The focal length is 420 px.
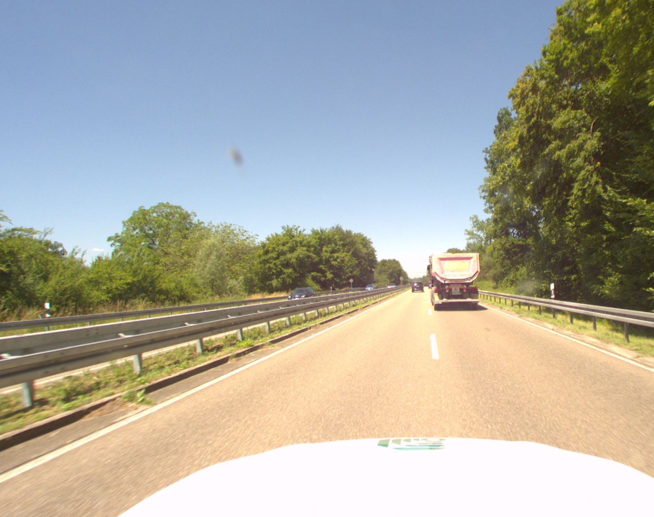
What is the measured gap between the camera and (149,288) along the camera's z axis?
109 ft

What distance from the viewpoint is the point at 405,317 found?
748 inches

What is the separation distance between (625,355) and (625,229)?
24.4 feet

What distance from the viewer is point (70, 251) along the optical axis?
98.8ft

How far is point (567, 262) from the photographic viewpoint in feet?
76.2

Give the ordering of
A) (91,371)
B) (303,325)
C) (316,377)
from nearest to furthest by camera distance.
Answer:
(316,377) → (91,371) → (303,325)

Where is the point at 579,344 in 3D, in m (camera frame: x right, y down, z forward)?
(6.00, 2.01, 8.94)

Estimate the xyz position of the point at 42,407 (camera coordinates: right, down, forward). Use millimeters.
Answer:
(-3350, 1805, 5758)

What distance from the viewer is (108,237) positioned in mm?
73249

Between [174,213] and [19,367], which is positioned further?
[174,213]

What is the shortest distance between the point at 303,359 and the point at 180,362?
232cm

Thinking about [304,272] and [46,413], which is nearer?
[46,413]

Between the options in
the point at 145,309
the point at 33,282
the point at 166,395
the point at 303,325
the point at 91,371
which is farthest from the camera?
the point at 145,309

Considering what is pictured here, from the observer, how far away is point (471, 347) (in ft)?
30.4

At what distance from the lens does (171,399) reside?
6134 mm

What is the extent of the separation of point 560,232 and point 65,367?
23048mm

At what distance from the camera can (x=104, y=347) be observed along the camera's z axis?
6829mm

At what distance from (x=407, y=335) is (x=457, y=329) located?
2.16 m

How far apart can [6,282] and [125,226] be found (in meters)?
57.7

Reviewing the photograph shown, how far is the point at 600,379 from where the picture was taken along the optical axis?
5.59 metres

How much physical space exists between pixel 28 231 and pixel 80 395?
23.4 metres

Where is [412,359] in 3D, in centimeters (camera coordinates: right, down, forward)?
(174, 200, 810)
